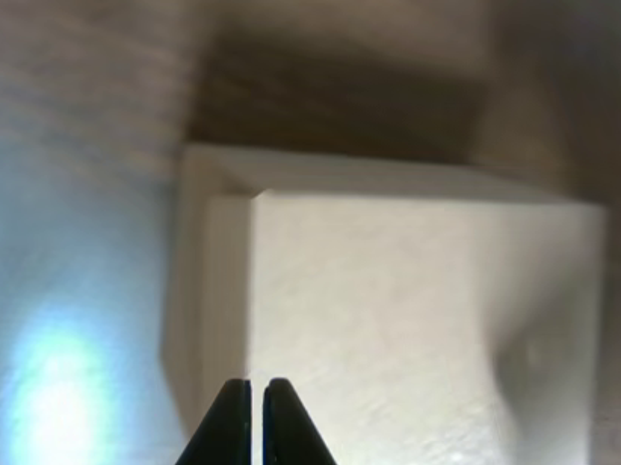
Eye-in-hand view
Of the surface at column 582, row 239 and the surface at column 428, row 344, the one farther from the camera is the surface at column 582, row 239.
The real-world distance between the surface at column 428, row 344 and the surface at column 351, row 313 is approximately 45 mm.
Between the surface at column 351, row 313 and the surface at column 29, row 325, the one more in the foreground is the surface at column 351, row 313.
